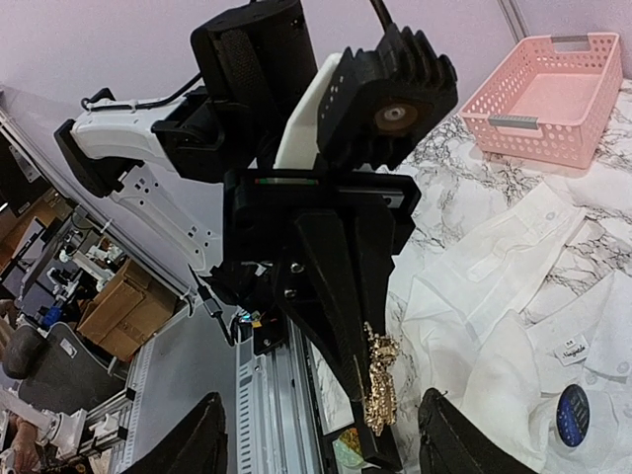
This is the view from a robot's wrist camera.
Along the camera's axes (x forward, y left, z up), how many cm is the small label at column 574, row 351 from the gripper's fingertips in x, in y, and in z? Make each value positive if it lies on that axis's positive side of the fingertips.
Answer: [13.9, -23.1, -5.2]
What are the coordinates, in cm, of the dark blue round tag in a camera-centered frame with axes x forward, y left, z up?
Answer: [15.5, -16.8, -11.5]
